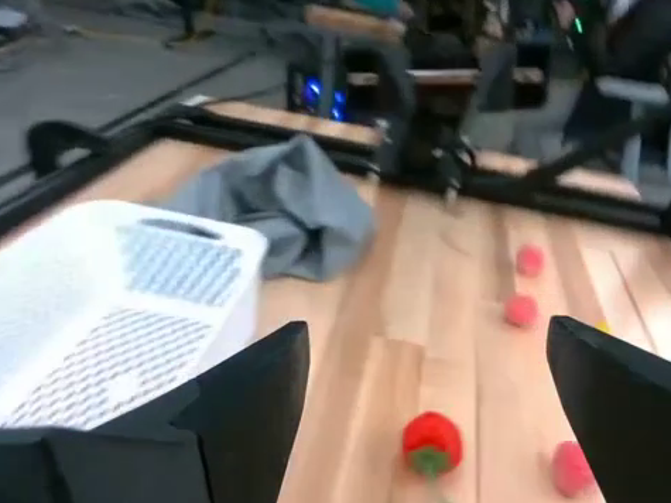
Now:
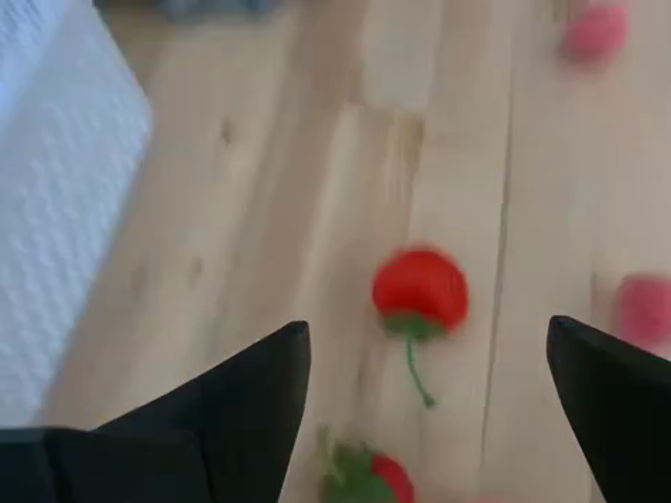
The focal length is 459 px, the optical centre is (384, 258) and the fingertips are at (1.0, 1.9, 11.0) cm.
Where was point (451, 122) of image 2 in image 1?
[441, 350]
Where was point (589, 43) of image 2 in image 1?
[519, 313]
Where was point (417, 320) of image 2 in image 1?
[433, 455]
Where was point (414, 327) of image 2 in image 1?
[432, 459]
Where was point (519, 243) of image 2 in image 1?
[488, 426]
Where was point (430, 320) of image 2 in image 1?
[441, 455]
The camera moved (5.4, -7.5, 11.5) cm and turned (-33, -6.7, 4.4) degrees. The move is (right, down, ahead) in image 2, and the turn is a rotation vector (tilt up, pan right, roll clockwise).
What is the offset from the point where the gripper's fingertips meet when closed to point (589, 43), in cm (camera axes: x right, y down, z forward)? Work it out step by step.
Match in image 1: (519, 313)
Lens distortion: small, but there's too little parallax to triangulate reliably
Depth ≈ 24.8 cm
Right of the camera ≈ 11.2 cm
Down from the camera ≈ -11.8 cm
Offset = (right, down, depth) − fingertips = (11.2, -11.8, 24.8) − (1.0, 1.9, 11.0) = (10.2, -13.7, 13.8) cm
Between the fingers? no
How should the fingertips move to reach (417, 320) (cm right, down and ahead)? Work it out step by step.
Match in image 1: (433, 455)
Lens distortion: small
Without the rotation = (433, 455) rotated by (33, 6.7, -4.4) degrees = (489, 174)
Disparity in y = 174 − 320 = -146 px
Pixels from centre = 174 − 258 = -84 px
Depth = (focal length × move down − pixels from centre × move ahead) / disparity = (459 × (-7.5) − (-84) × 11.5) / (-146) = (-3442.5 − (-966)) / (-146) = -2476.5 / (-146) = 17.0 cm
Right of the camera = (x − centre x) × depth / focal length = (417 − 384) × 17.0 / 459 = 1.2 cm
Down from the camera = (y − centre y) × depth / focal length = (320 − 258) × 17.0 / 459 = 2.3 cm
Offset = (right, down, depth) − fingertips = (1.2, 2.3, 17.0) − (1.0, 1.9, 11.0) = (0.2, 0.4, 6.0) cm
Between the fingers? no
